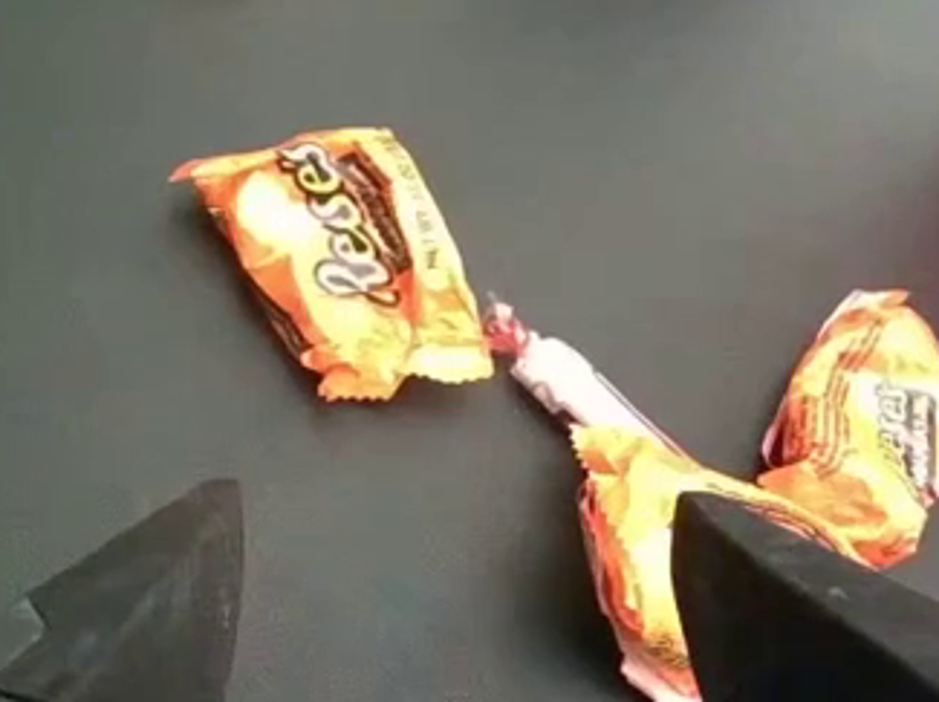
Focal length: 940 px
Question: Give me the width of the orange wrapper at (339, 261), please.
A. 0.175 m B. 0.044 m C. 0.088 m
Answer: B

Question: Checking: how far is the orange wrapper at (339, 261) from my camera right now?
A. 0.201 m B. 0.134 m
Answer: A

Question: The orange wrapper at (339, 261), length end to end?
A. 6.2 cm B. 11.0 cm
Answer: A

